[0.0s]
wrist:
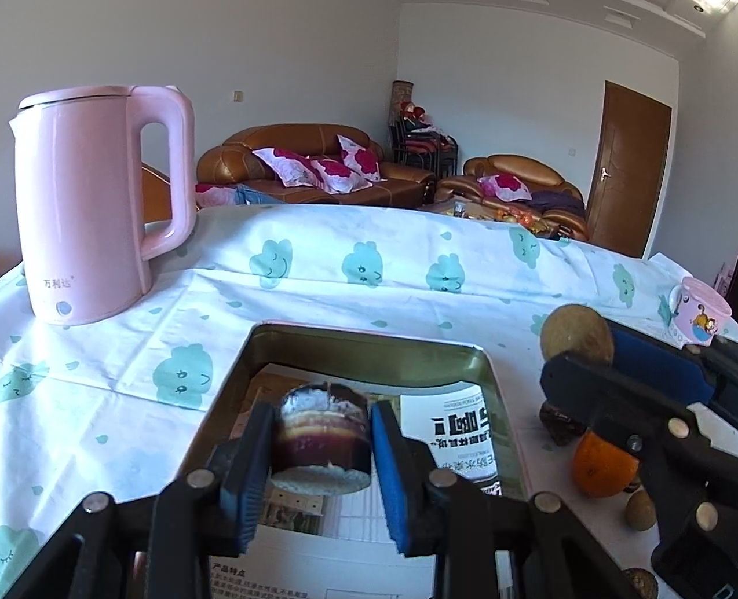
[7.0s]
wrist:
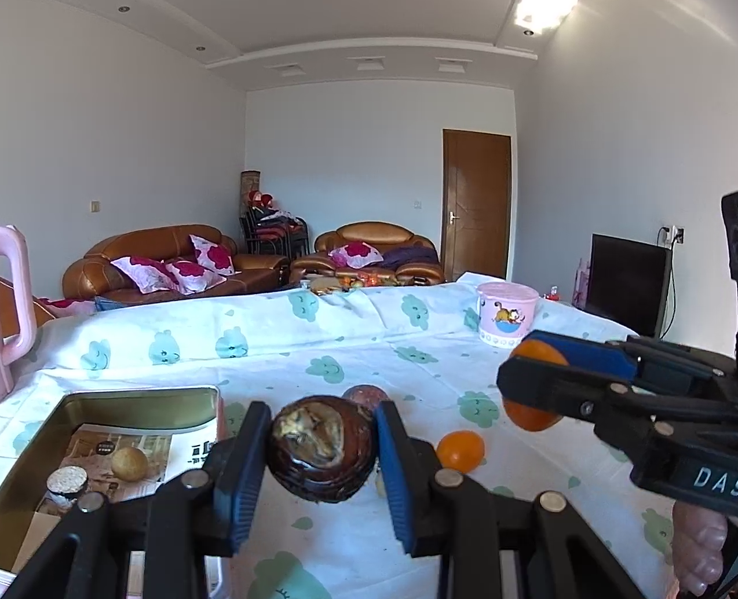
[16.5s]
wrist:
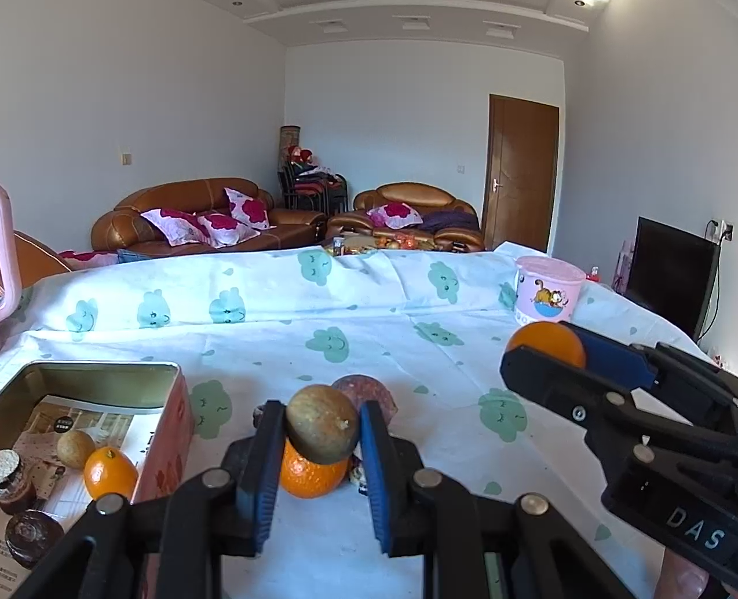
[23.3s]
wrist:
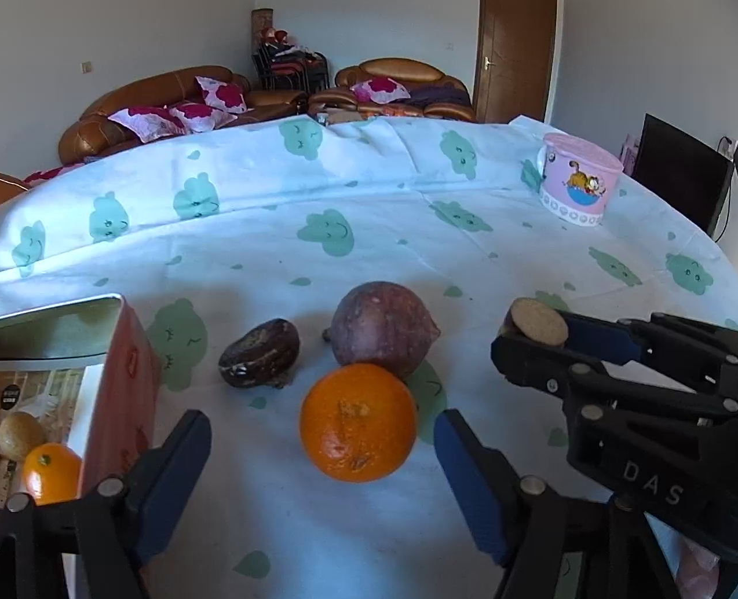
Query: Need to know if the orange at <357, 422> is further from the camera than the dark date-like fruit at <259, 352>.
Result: nope
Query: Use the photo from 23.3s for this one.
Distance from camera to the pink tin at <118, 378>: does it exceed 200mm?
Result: nope
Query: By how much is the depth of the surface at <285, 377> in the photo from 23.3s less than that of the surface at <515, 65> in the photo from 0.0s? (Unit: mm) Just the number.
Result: 3075
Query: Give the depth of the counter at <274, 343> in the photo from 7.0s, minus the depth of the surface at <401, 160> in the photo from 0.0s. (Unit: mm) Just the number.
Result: -3342
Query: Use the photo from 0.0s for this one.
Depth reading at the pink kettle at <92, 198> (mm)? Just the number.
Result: 225
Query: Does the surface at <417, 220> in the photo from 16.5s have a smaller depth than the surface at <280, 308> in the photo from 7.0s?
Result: nope
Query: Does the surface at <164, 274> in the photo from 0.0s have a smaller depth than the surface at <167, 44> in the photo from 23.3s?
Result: yep
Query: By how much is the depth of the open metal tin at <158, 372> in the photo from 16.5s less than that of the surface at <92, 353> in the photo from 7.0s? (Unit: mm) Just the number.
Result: 136
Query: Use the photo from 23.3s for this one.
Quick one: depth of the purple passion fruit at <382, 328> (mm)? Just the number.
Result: 148
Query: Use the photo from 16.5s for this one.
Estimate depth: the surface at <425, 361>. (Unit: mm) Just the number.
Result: 345
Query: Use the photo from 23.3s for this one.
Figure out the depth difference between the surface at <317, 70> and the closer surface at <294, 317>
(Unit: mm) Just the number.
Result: 3072
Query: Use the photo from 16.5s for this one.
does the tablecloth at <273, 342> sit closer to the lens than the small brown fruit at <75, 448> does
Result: nope
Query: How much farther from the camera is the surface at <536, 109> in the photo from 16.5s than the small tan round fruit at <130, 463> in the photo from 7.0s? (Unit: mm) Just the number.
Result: 3329
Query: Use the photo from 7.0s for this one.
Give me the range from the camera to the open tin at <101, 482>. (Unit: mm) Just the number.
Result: 181
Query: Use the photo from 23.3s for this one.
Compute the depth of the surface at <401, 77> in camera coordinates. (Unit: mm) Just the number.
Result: 3086
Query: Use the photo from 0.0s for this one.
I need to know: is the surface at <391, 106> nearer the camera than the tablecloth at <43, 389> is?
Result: nope
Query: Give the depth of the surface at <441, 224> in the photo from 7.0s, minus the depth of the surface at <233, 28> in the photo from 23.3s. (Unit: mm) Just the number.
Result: 1480
